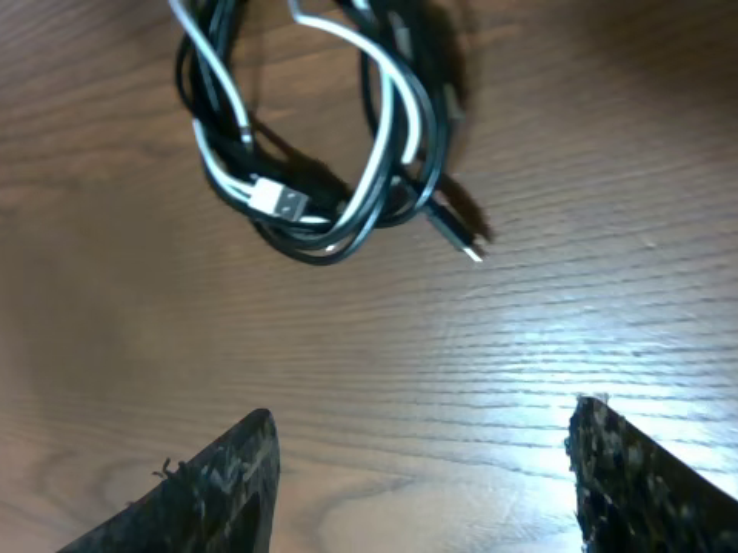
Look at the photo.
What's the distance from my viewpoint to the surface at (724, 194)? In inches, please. 5.8 in
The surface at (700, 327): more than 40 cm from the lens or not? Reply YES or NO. NO
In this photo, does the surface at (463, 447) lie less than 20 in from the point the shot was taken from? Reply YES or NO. YES
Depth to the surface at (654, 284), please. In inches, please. 6.4 in
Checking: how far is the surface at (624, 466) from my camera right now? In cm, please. 6.8 cm
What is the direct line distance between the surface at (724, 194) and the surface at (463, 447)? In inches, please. 5.7 in
